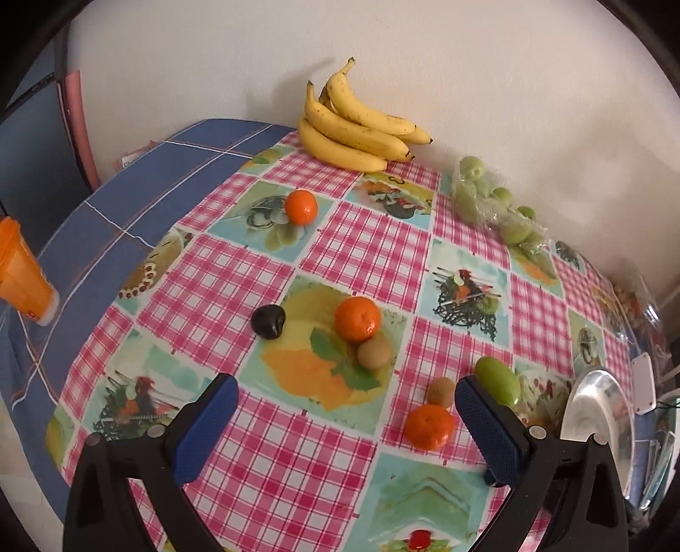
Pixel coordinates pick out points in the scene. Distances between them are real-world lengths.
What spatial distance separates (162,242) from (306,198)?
0.578 ft

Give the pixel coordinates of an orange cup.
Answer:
[21, 276]

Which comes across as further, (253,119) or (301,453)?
(253,119)

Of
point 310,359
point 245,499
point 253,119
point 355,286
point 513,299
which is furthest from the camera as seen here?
point 253,119

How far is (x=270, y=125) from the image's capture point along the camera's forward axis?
1.466 ft

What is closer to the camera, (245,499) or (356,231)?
(245,499)

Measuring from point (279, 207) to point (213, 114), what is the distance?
43.6cm

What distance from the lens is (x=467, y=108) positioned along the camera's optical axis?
318 mm

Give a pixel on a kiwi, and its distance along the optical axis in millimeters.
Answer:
(374,351), 197 millimeters

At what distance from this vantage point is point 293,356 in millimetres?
206

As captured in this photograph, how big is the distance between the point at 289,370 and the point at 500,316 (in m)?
0.236

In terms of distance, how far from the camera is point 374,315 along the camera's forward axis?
20.6 centimetres

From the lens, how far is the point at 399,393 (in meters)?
0.202

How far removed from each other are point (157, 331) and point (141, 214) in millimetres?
197

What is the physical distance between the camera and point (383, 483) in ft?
0.522

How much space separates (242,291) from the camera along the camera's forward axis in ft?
0.756

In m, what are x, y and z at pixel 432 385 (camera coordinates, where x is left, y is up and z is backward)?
(-0.071, -0.071, -0.195)

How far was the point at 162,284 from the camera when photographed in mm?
219

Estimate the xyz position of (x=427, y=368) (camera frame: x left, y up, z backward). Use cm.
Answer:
(-7.4, -6.2, -21.7)
